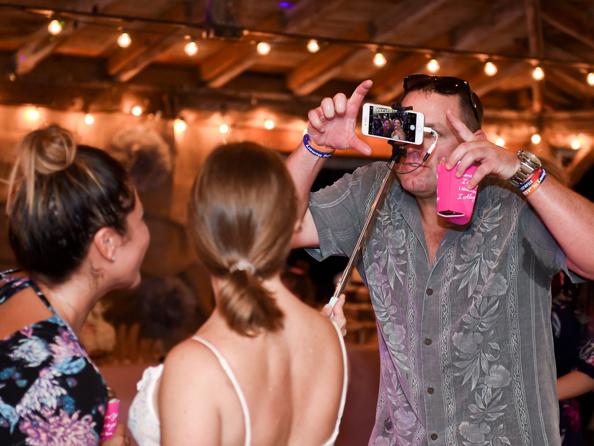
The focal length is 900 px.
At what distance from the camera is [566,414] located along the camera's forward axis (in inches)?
109

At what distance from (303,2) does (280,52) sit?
751mm

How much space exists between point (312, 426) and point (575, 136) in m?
6.08

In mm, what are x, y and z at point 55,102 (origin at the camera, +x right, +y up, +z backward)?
(-1699, 848, -6302)

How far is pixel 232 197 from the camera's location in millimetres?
1371

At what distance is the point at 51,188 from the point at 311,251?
84 centimetres

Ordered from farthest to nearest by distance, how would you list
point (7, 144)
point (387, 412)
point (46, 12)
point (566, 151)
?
1. point (566, 151)
2. point (7, 144)
3. point (46, 12)
4. point (387, 412)

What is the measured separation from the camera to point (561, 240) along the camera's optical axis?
5.94 feet

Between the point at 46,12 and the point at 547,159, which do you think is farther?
the point at 46,12

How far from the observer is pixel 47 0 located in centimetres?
569

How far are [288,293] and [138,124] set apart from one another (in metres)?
5.33

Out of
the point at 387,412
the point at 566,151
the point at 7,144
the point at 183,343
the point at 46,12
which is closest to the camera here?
the point at 183,343

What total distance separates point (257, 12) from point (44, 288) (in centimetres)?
486

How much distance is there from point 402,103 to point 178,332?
4759 millimetres

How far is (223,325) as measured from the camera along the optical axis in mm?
1374

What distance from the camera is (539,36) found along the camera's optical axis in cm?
669

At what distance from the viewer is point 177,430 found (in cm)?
130

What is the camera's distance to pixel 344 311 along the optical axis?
620cm

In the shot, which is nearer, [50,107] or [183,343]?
[183,343]

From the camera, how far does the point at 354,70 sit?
725 cm

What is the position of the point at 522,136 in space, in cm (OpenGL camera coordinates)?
(180, 69, -723)

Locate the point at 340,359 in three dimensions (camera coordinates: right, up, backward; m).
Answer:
(0.07, -0.23, -1.54)

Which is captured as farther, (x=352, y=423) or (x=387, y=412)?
(x=352, y=423)
